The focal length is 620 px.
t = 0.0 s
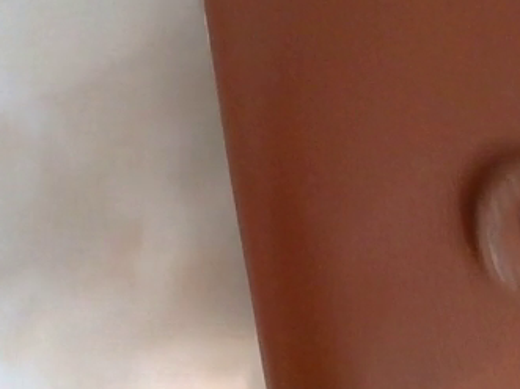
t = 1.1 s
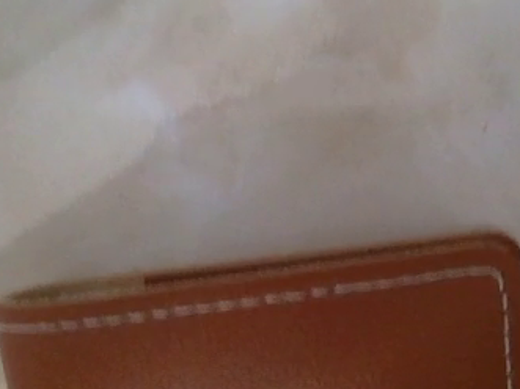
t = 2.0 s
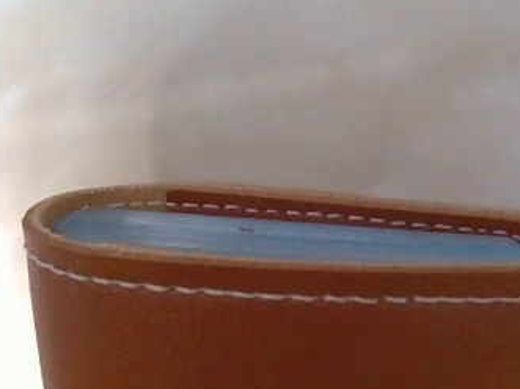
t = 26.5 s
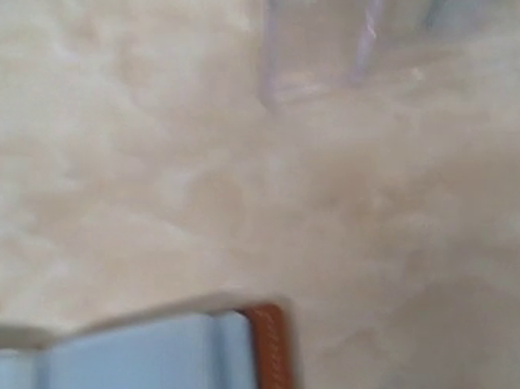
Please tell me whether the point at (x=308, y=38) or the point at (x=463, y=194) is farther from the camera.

the point at (x=308, y=38)

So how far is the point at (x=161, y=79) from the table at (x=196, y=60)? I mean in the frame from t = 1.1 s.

about 0.6 cm

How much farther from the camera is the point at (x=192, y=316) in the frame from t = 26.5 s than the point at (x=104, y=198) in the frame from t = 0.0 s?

8.4 cm

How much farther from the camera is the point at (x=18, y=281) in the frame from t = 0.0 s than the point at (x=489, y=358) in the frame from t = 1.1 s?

2.5 cm

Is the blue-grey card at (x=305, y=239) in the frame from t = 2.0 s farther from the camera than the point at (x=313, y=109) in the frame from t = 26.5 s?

no

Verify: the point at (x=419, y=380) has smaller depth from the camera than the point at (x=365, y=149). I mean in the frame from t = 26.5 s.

yes

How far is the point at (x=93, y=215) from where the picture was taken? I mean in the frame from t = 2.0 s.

about 8.4 cm

